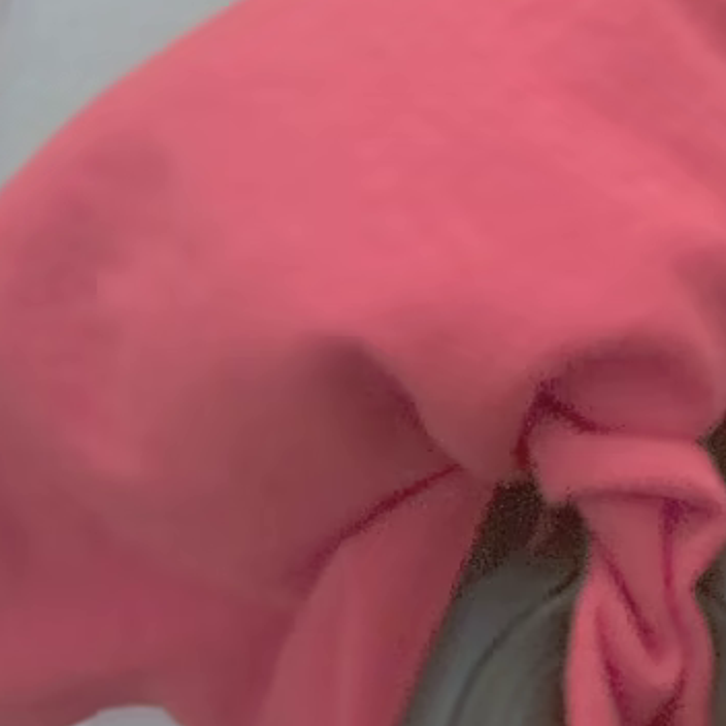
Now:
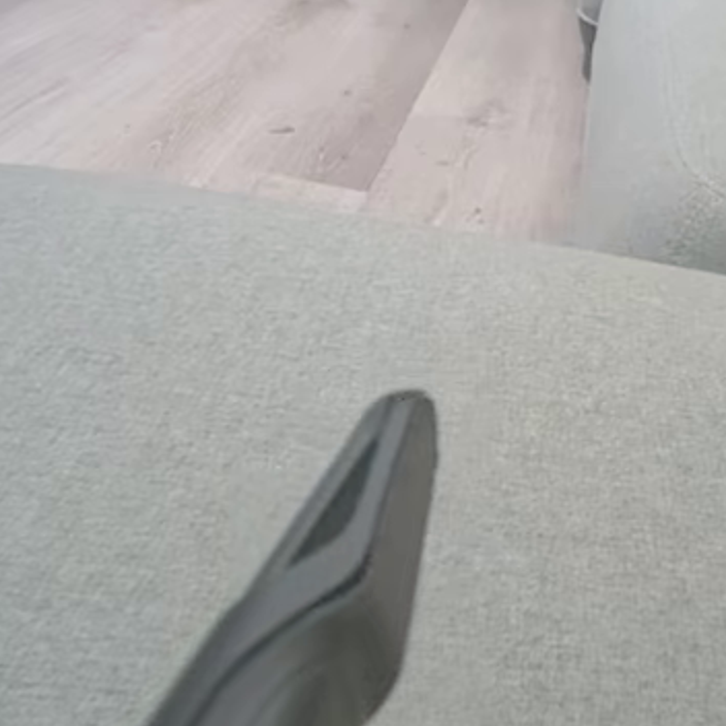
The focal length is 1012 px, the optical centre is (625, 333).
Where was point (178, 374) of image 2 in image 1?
out of view
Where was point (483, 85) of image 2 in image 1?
out of view
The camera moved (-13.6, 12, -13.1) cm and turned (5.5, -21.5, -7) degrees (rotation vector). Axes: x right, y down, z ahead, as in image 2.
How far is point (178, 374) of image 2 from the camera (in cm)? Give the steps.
Match in image 1: out of view, so can't triangulate
Depth ~ 31.4 cm
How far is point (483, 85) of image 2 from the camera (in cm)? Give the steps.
Match in image 1: out of view, so can't triangulate
Depth ~ 170.7 cm
